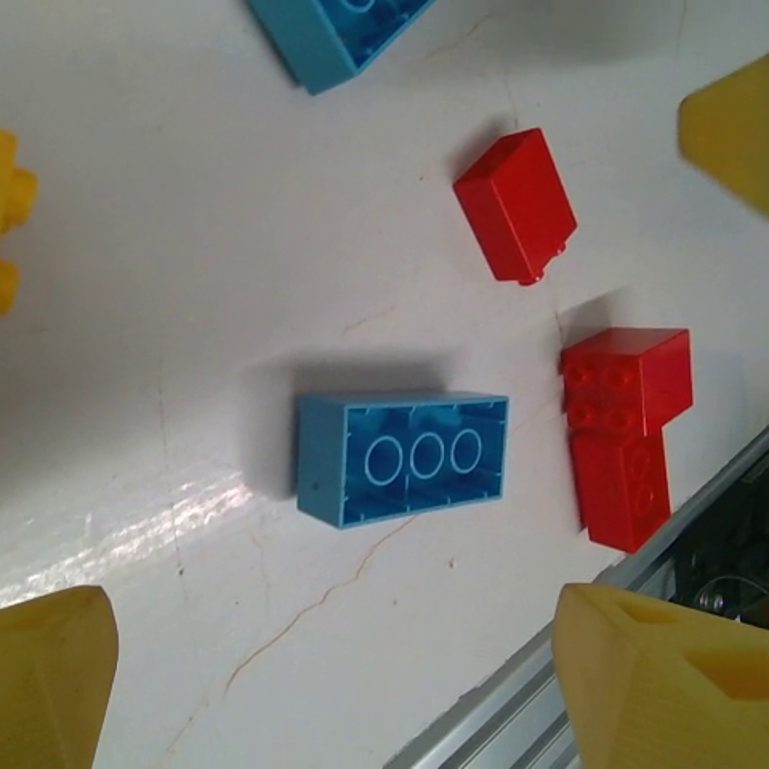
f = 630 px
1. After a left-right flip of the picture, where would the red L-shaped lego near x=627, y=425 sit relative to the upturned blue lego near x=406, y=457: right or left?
left
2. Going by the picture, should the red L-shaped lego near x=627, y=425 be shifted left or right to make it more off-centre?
right
